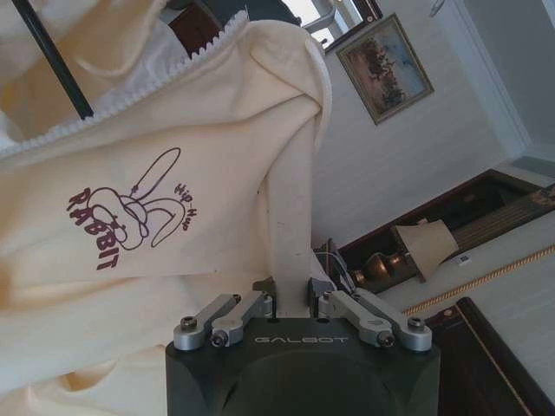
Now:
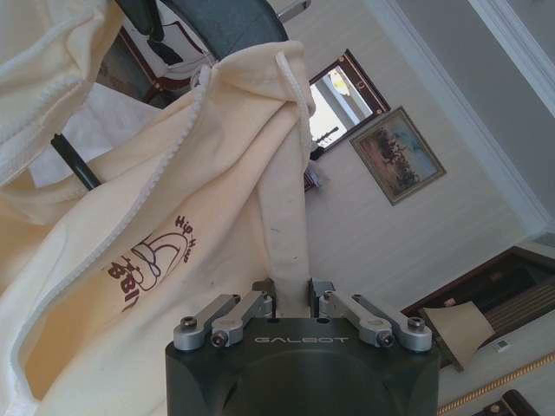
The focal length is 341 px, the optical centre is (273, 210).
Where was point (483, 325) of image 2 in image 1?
[449, 242]
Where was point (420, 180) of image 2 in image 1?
[406, 99]
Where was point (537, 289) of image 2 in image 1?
[504, 209]
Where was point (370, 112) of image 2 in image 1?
[360, 19]
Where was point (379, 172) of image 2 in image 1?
[365, 89]
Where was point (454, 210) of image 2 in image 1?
[438, 131]
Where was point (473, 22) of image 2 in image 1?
out of view
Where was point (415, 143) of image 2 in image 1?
[406, 57]
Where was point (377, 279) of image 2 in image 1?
[355, 199]
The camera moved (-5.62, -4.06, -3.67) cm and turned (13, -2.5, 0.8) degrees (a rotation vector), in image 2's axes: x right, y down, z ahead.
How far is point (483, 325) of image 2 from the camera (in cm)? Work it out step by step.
In image 1: (449, 242)
Lens distortion: small
With the camera's turn undone = (449, 242) rotated by (-13, 2.5, -0.8) degrees = (479, 322)
Disparity in x = 479 − 483 = -4 px, too small to triangulate
Estimated depth ≈ 207.2 cm
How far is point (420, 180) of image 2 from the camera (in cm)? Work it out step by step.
In image 1: (406, 99)
Lens distortion: small
With the camera's turn undone = (406, 99) rotated by (-13, 2.5, -0.8) degrees = (416, 177)
Disparity in x = 416 − 420 = -4 px, too small to triangulate
Estimated depth ≈ 341.1 cm
